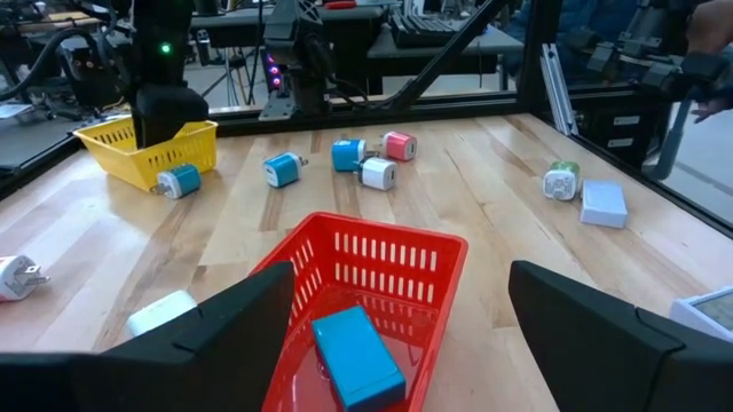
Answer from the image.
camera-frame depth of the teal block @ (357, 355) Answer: ~8.2 inches
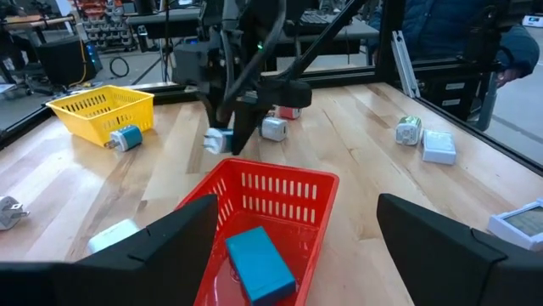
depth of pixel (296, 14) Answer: ~10.3 inches
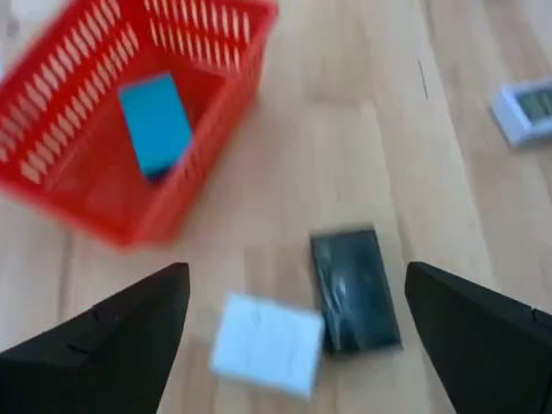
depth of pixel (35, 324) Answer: ~7.7 inches
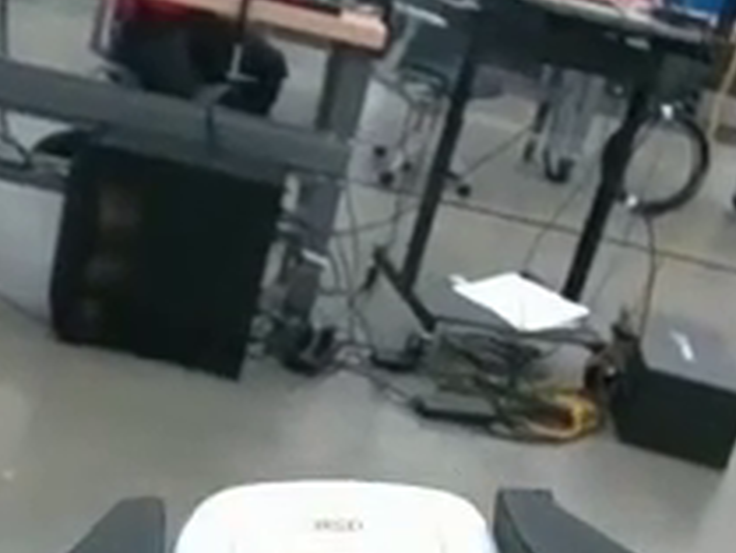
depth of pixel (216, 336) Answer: ~101.3 inches
